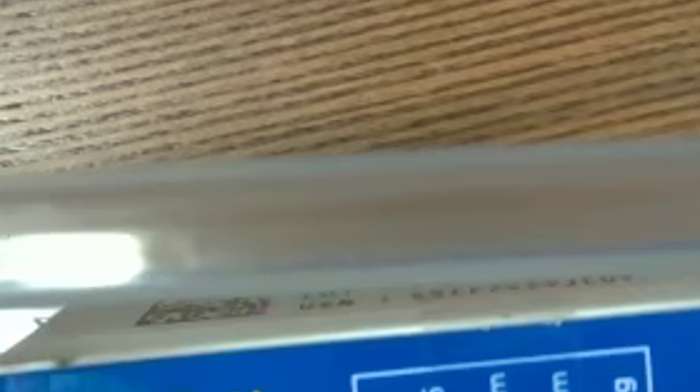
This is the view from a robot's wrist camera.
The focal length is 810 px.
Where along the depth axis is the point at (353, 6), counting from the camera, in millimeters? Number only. 135
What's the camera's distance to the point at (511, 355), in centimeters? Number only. 6
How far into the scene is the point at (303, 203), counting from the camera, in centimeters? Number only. 14
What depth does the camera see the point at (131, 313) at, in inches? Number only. 3
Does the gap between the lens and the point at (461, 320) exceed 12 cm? No
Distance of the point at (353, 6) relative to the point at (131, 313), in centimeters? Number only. 7
